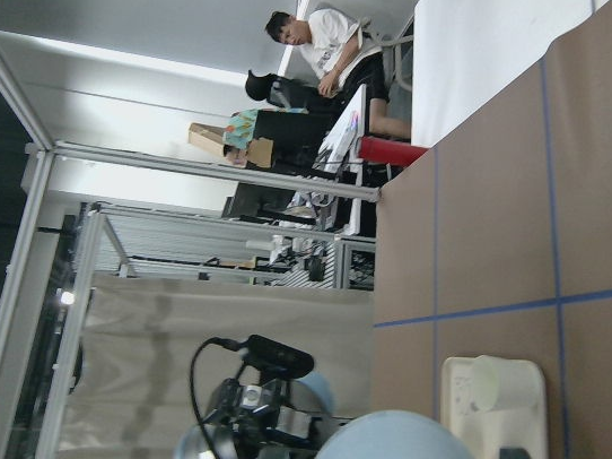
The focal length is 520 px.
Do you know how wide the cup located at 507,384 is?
2.6 inches
